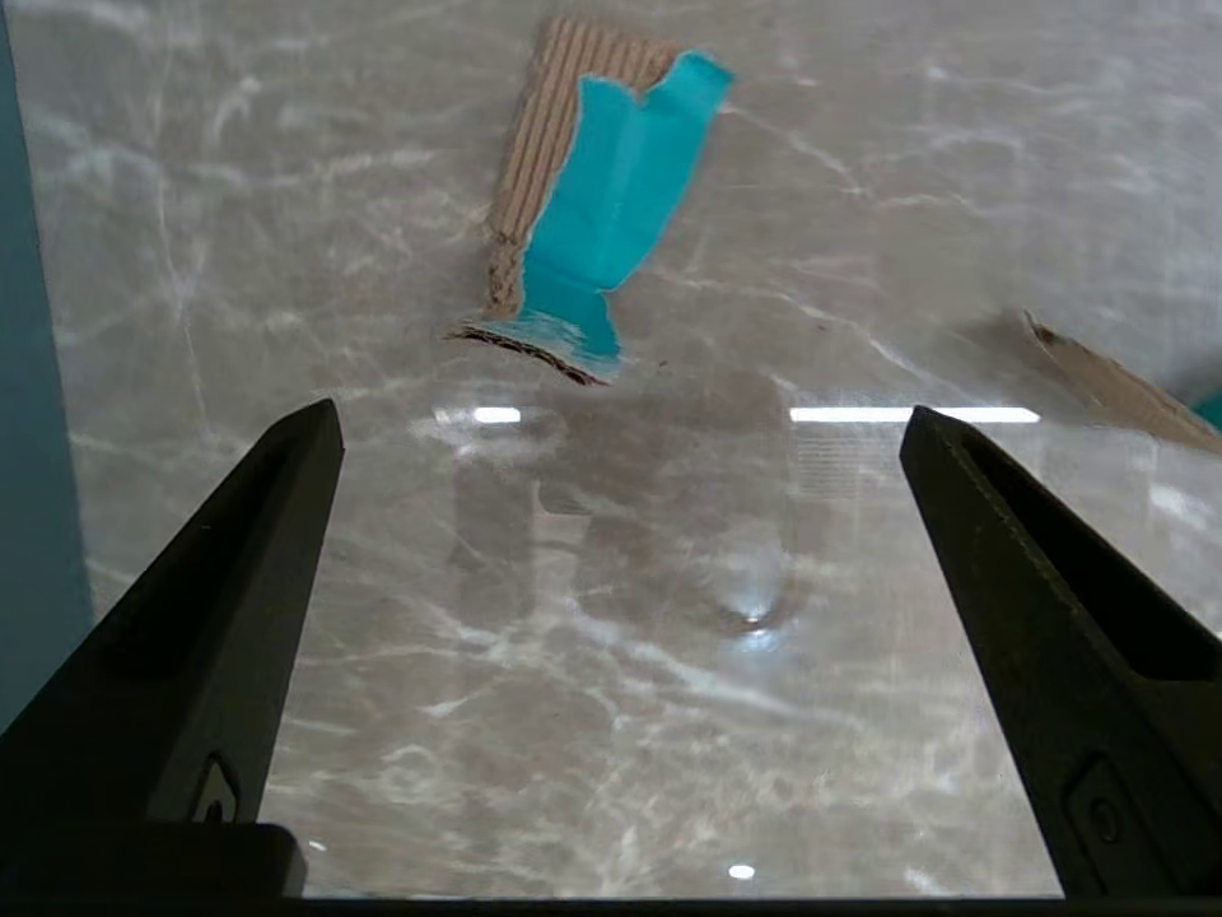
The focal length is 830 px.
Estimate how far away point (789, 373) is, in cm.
20.5
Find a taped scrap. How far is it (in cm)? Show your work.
Location: (624, 93)
Opposite edges: (504, 166), (665, 227)
Size in pixels = √((665 − 504)² + (227 − 166)²) = 172 px
True size ≈ 4.3 cm
Distance = focal length × true size / size in pixels = 830 × 4.3 / 172 = 20.8 cm
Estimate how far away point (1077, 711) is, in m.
0.08
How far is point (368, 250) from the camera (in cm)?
21.0
